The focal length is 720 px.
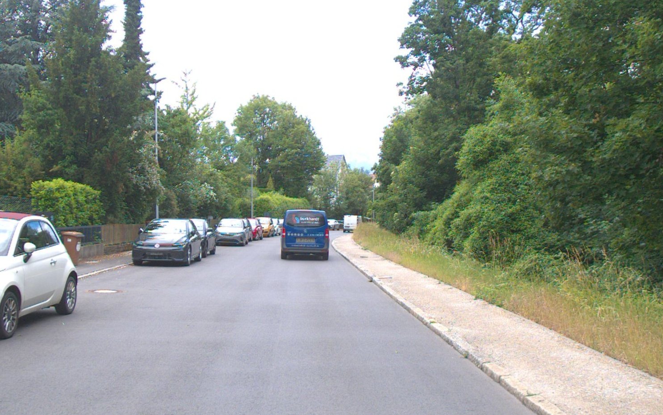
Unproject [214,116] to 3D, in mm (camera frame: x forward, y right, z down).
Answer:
(67819, -11047, -8158)

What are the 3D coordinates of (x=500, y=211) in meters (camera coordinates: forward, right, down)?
(25.06, 5.83, 0.12)

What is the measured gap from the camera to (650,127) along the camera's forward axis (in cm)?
1309

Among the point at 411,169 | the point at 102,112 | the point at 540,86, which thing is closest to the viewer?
the point at 540,86

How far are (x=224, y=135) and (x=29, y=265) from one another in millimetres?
53611

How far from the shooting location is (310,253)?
1057 inches

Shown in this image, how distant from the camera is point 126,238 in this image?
28637mm

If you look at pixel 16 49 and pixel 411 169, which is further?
pixel 411 169

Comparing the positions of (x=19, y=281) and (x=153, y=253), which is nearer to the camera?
(x=19, y=281)

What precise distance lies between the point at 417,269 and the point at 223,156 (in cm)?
4197

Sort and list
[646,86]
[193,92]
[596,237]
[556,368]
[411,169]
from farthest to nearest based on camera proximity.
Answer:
[193,92], [411,169], [596,237], [646,86], [556,368]

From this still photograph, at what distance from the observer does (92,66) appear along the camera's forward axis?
2629 centimetres

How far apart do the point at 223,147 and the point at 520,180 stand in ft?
133

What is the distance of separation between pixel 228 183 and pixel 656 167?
48.5 meters

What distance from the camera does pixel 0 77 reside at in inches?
1486

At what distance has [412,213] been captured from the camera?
40.0m

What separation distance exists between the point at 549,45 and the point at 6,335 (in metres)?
11.6

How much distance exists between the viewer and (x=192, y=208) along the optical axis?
45471 mm

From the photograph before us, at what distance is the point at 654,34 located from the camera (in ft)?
40.6

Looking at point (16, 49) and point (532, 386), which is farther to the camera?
point (16, 49)

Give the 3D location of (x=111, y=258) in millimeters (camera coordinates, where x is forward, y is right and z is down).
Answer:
(24530, -7497, 1669)

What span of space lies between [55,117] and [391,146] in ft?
85.0

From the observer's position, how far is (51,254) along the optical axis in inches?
409
